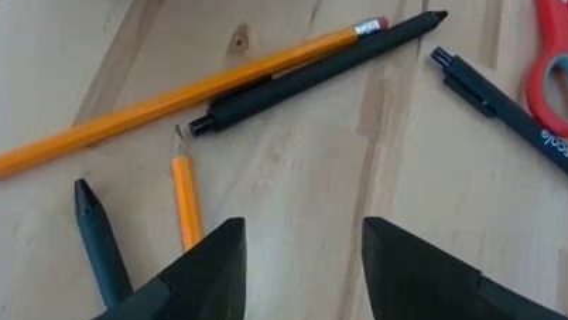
Measuring distance in pixels from the image's bottom edge, which of the short orange pencil at [185, 198] or the long orange pencil at [163, 105] is farther? Answer in JSON.
Answer:
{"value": "the long orange pencil"}
Splitting the photo down the middle, which half would be wrong to throw away if the long orange pencil at [163, 105] is needed, left or right? Answer in JSON.
Answer:
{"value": "left"}
